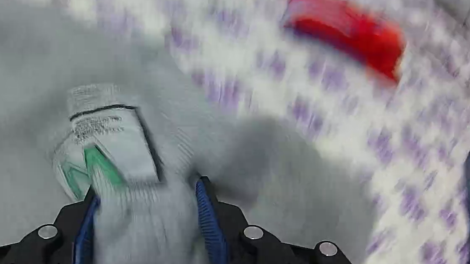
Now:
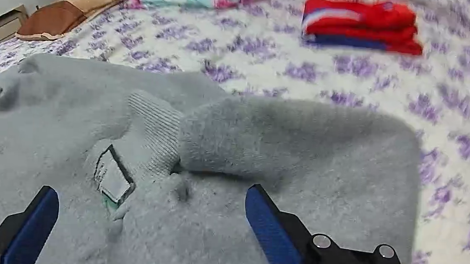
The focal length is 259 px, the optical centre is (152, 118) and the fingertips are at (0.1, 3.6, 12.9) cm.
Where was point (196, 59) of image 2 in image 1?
[163, 23]
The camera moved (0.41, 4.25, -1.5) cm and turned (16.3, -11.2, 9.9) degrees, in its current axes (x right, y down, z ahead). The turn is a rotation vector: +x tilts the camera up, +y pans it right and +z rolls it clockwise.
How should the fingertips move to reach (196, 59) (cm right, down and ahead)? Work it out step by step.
Match in image 1: (163, 23)
Lens distortion: too large to triangulate
Depth ≈ 33.1 cm
Right of the camera ≈ 5.8 cm
Down from the camera ≈ -7.8 cm
From the fingertips = (right, down, depth) − fingertips = (5.8, -7.8, 33.1) − (0.1, 3.6, 12.9) = (5.7, -11.4, 20.2) cm
Between the fingers? no
